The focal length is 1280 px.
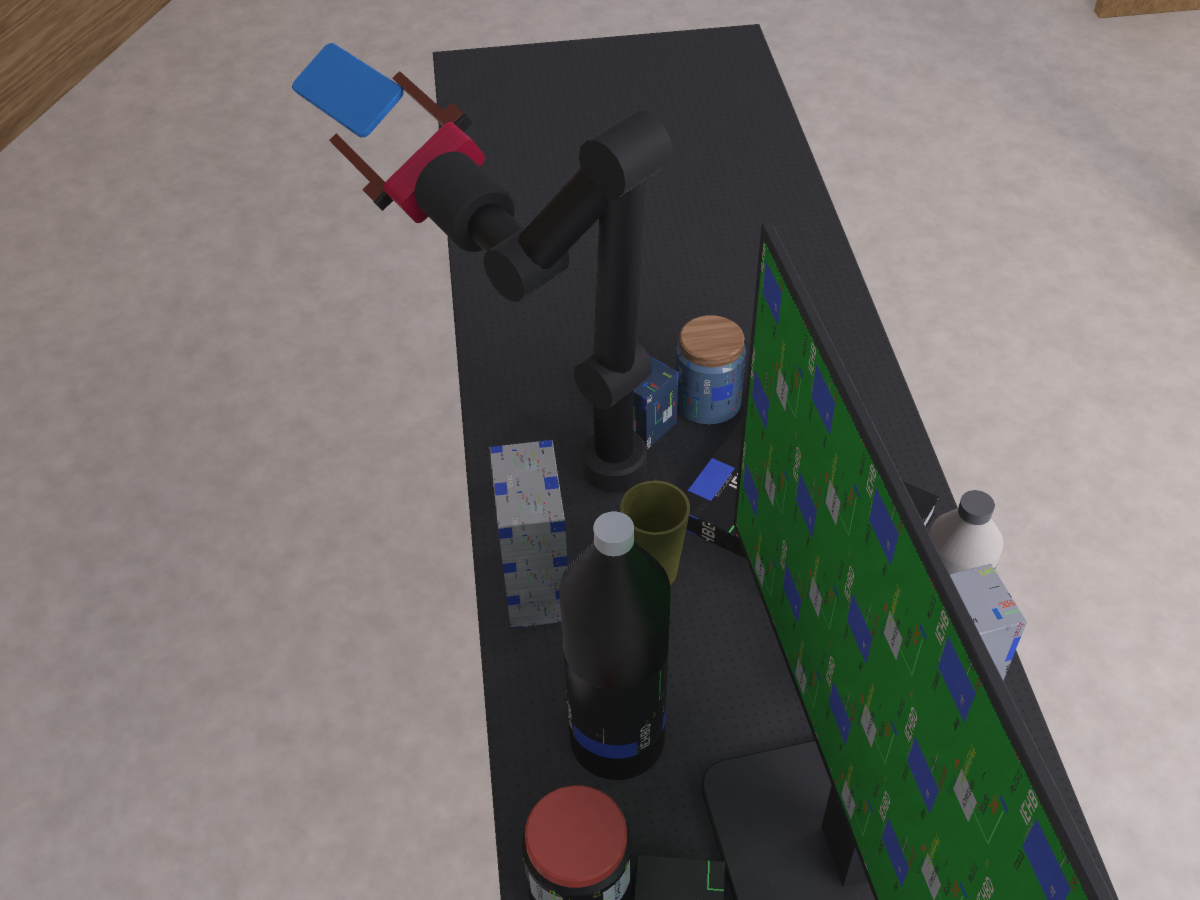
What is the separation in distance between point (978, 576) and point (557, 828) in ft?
1.37

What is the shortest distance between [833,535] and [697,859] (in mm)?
347

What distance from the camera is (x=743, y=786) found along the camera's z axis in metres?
1.14

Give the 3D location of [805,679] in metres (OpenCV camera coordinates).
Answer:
(0.166, 0.185, 1.034)

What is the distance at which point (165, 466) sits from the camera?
8.622ft

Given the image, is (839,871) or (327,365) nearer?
(839,871)

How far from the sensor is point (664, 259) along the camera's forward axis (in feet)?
5.36

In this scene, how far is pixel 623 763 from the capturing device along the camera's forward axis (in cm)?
113.0

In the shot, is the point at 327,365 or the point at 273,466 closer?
the point at 273,466

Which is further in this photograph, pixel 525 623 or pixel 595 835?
pixel 525 623

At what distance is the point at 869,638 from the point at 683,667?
39.8 cm

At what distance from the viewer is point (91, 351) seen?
112.67 inches

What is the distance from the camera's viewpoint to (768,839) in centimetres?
110.2

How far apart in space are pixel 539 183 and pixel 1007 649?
94.7cm

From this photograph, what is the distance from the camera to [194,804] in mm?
2126

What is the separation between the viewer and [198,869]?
2.05m

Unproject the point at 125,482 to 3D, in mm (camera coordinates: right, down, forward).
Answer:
(-965, 66, 2601)
